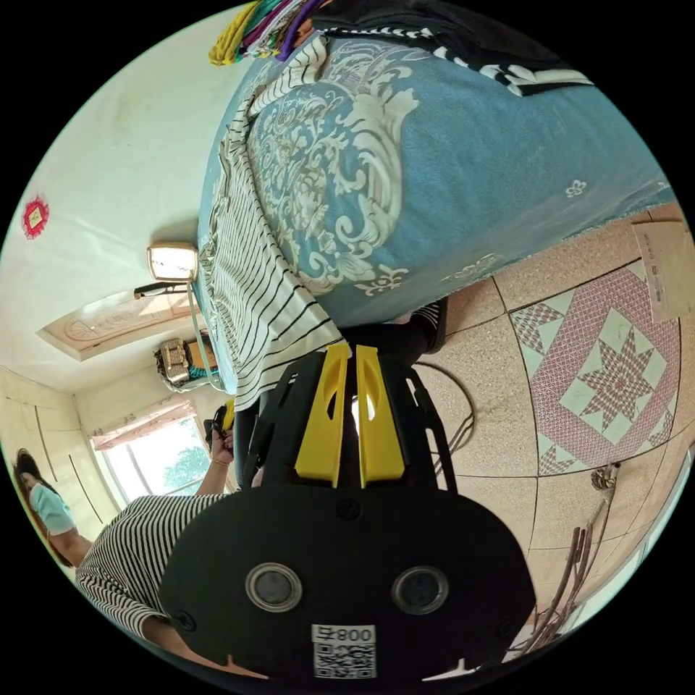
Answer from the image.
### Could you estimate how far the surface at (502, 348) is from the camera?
Approx. 69.4 cm.

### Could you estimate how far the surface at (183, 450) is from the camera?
Approx. 315.1 cm.

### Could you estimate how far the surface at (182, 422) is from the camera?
Approx. 325.8 cm.

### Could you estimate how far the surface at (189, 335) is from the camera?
Approx. 286.4 cm.

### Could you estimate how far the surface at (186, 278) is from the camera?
Approx. 147.8 cm.

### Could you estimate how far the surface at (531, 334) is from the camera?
Approx. 59.3 cm.

